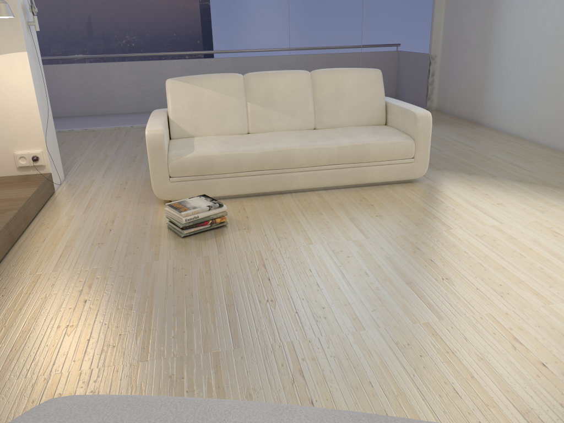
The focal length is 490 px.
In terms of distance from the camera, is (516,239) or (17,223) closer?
(516,239)

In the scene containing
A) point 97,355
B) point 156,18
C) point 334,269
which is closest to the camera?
point 97,355

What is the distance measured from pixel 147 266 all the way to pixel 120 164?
91.1 inches

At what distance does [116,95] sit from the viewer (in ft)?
23.9

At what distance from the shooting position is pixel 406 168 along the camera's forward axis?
3873 mm

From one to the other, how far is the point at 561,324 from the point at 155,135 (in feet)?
8.77

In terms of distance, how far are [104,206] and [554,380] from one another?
3.03 m

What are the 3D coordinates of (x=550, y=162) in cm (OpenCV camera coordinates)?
(242, -44, 440)

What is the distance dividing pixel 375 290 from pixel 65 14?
396 inches

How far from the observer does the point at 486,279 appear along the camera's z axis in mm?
2453

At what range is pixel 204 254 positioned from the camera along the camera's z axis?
2806mm

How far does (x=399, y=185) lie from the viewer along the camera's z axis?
390cm

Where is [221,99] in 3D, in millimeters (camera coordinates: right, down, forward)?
(-499, -914, 4004)

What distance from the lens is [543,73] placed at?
490 centimetres

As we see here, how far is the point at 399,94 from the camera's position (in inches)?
274

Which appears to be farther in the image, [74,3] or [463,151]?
[74,3]

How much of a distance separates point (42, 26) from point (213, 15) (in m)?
5.38

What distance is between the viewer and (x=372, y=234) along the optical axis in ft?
9.85

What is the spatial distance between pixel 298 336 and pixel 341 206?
1.59m

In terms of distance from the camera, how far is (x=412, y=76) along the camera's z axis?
6909 millimetres

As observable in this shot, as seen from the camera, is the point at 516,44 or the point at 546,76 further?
the point at 516,44

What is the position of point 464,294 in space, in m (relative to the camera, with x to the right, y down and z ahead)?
(0.87, 0.39, 2.32)

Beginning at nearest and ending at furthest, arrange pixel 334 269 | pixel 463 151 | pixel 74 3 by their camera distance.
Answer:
pixel 334 269 → pixel 463 151 → pixel 74 3
